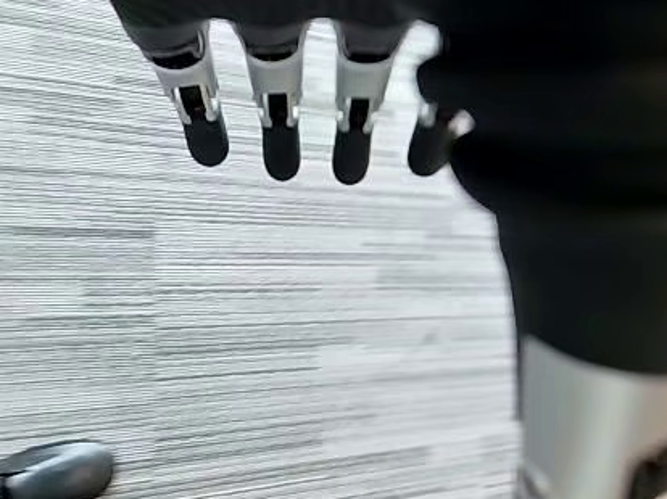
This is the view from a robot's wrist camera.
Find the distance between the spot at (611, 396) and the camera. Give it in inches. 2.6 in
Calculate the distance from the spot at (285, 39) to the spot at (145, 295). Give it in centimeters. 53.2 cm
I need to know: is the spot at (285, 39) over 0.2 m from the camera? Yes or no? no
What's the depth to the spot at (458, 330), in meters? 0.745 m
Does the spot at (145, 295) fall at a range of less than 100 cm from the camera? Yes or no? yes
